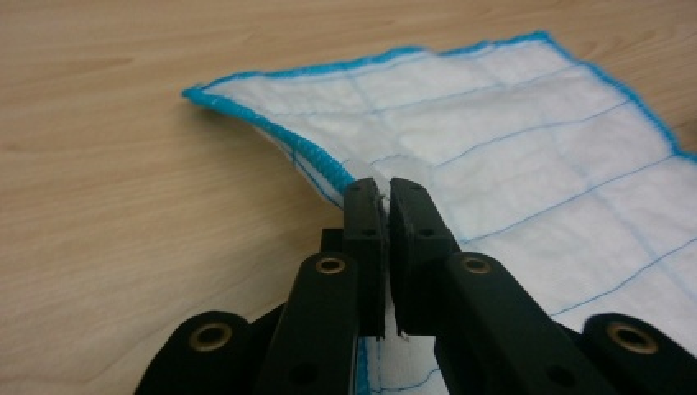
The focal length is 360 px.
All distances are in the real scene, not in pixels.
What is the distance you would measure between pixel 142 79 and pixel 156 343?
0.141 metres

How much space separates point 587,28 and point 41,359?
0.418 meters

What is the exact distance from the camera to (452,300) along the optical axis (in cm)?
6.8

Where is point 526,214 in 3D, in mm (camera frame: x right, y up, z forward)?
(92, -9, 183)

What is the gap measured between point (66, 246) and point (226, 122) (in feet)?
0.288

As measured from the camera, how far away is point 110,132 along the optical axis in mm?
171

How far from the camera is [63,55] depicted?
0.194 m

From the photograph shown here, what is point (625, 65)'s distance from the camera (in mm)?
286

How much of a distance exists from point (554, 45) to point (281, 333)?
322 millimetres

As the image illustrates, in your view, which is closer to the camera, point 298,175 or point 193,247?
point 193,247

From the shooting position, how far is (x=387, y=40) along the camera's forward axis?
251 mm

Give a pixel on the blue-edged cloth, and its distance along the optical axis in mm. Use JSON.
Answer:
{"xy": [510, 140], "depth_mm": 212}

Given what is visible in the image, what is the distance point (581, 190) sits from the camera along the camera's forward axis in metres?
0.199

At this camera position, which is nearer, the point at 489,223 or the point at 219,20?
the point at 489,223

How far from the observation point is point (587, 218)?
7.41 inches

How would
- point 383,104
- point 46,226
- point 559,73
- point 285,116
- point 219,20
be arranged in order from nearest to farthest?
point 46,226, point 285,116, point 383,104, point 219,20, point 559,73

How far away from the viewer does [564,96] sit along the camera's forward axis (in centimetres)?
24.7

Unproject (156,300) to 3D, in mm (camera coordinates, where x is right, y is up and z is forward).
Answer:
(-72, -38, 133)
